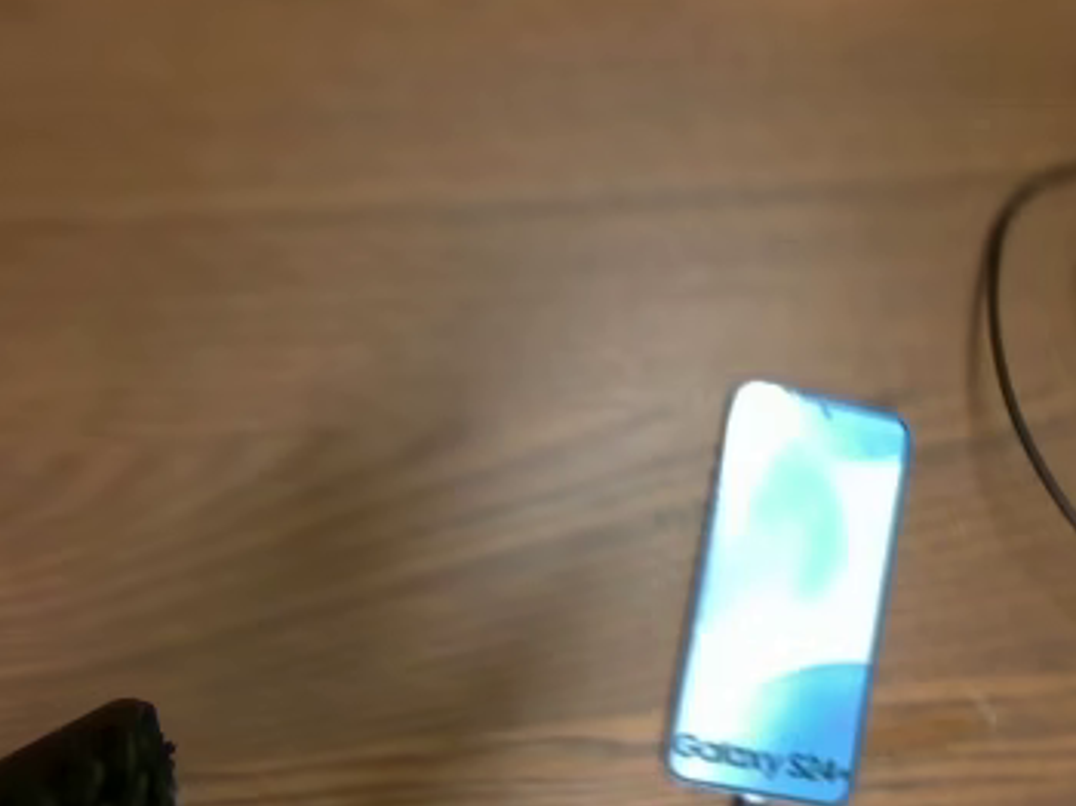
true length of the phone located at <770, 696>	0.158 meters
the phone located at <770, 696> width	0.075 meters
